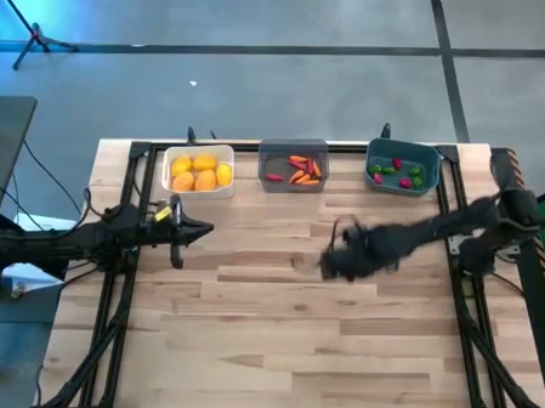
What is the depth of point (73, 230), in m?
0.852
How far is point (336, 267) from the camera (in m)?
0.751
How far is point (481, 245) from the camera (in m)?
0.851
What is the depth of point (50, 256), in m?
0.874
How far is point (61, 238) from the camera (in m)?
0.836
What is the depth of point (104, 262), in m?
0.915
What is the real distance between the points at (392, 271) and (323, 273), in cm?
16.2
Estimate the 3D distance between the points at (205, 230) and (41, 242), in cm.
34.3
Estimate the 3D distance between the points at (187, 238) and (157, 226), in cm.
9.0
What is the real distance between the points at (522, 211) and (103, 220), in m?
0.799
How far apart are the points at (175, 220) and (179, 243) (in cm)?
5.8
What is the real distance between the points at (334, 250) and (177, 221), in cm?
38.7
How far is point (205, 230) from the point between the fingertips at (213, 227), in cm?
2.0
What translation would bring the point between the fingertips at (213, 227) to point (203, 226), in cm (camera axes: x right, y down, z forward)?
-2.2, -0.3, -0.7
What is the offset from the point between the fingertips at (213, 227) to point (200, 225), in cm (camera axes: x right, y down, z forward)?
-2.7, -0.6, -1.1
